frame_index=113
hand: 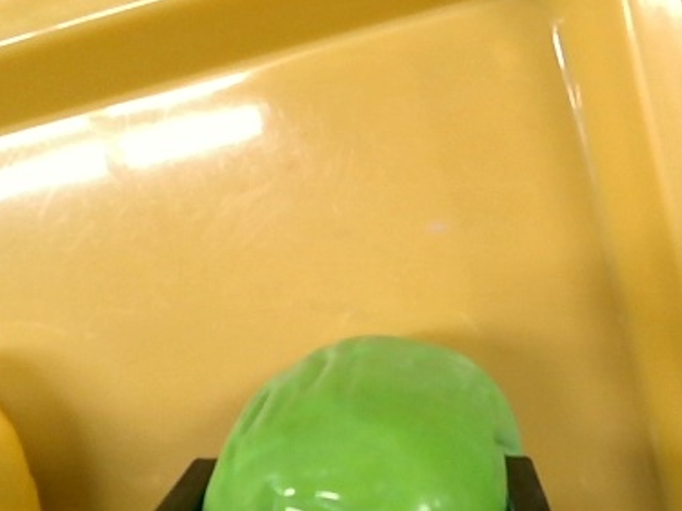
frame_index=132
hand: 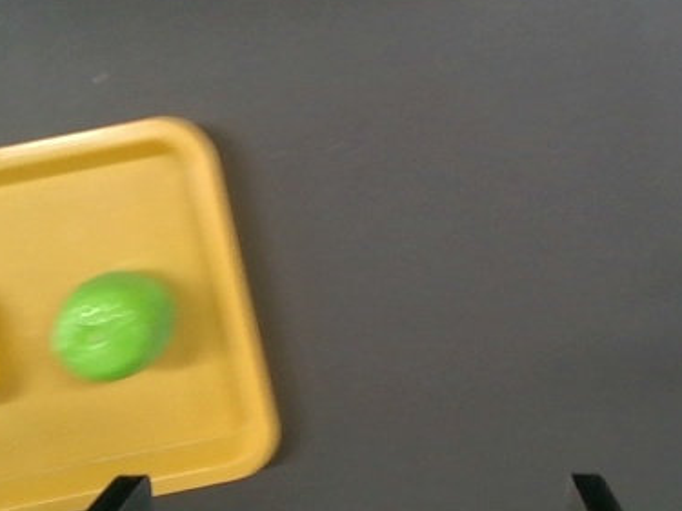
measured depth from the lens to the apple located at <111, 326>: 47.1 centimetres.
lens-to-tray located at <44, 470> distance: 54.4 centimetres.
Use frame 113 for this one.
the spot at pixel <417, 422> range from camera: 12.5 centimetres.
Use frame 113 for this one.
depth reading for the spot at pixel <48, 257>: 20.2 centimetres.
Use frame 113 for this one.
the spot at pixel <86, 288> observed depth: 20.1 centimetres.
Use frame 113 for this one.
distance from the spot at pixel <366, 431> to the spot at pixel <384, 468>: 0.7 centimetres.
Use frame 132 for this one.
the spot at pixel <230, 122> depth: 50.8 centimetres.
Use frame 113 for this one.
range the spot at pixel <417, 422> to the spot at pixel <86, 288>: 11.6 centimetres.
